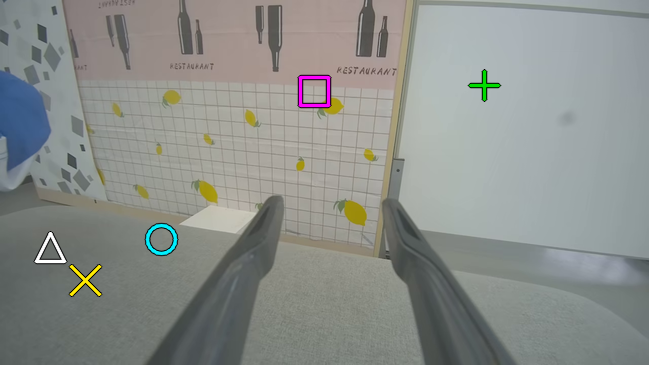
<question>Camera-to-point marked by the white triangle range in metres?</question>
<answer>Looks like 0.350 meters.</answer>
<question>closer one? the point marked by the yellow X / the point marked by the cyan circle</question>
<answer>The point marked by the yellow X is the nearer one.</answer>
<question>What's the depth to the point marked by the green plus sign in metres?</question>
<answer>I'd say 0.841 meters.</answer>
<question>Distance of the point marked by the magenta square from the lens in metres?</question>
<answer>Close to 0.785 meters.</answer>
